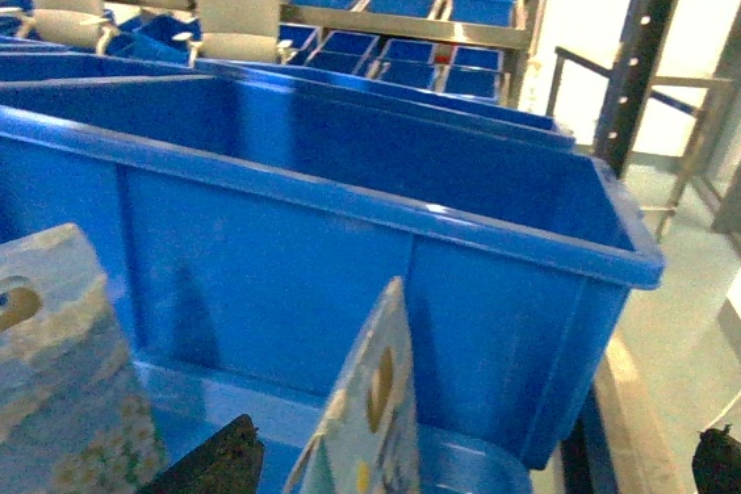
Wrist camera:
In the end effector frame, the vertical misalignment between the approach axis and the gift bag located at (80, 442) is 11.3 cm down.
Taken left-right from the claw, the gift bag located at (80, 442) is located 18.2 cm left.
The estimated depth of the gift bag located at (80, 442) from the camera is 25.6 cm.
